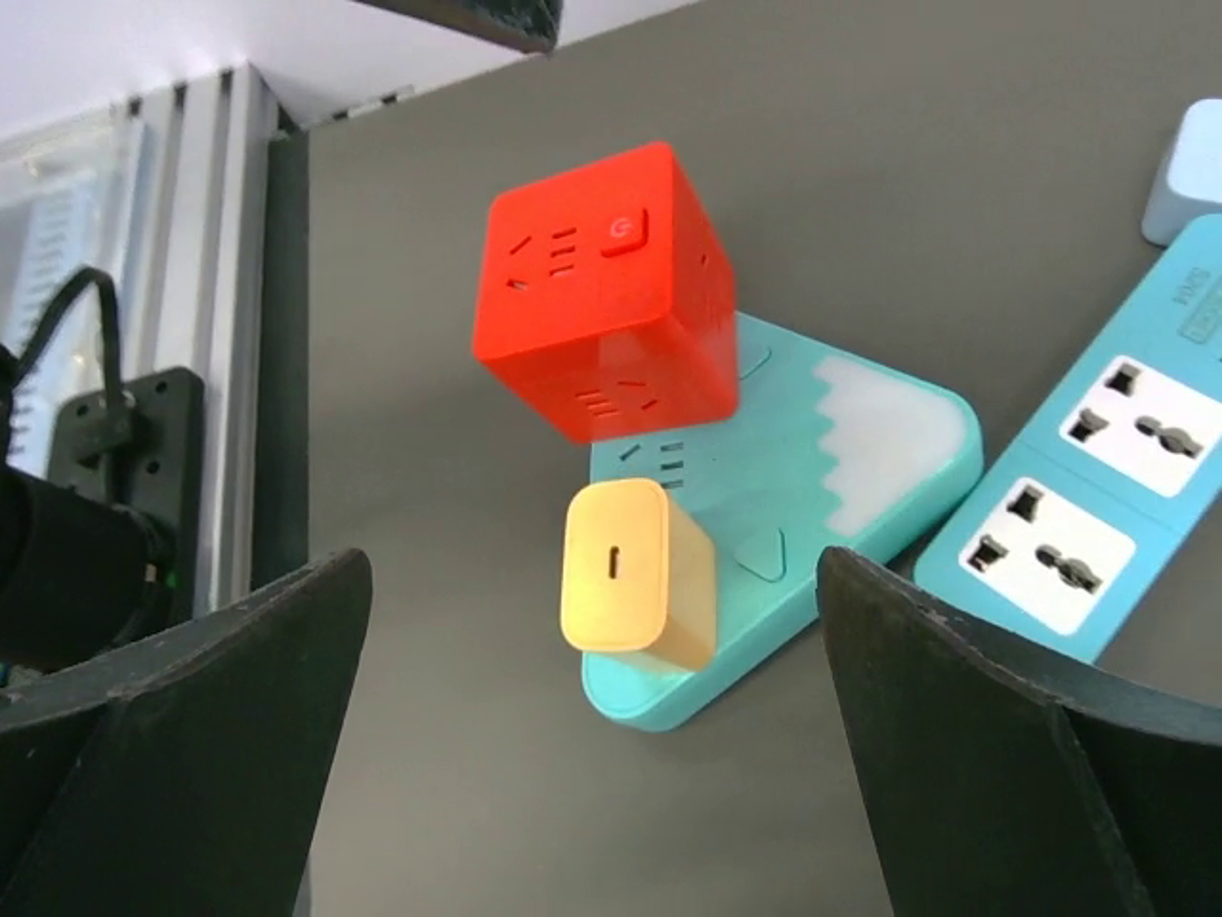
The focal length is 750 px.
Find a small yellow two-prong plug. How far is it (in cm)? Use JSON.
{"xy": [638, 587], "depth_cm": 17.4}
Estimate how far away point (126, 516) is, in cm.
28.7
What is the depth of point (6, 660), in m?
0.251
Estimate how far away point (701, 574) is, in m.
0.198
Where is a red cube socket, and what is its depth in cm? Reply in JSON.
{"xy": [604, 310], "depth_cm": 18.9}
